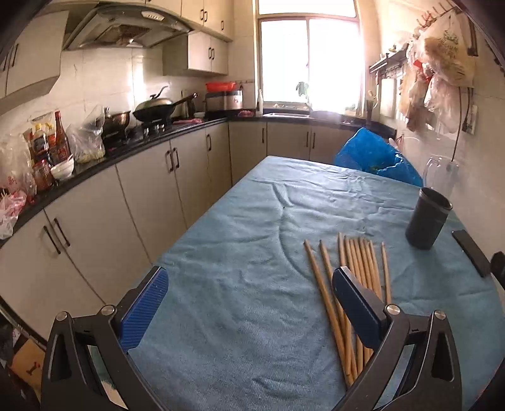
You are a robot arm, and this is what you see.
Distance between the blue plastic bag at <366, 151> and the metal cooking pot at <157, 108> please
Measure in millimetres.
1246 millimeters
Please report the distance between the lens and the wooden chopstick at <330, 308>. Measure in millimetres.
197 millimeters
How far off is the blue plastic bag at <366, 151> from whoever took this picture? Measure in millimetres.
762 millimeters
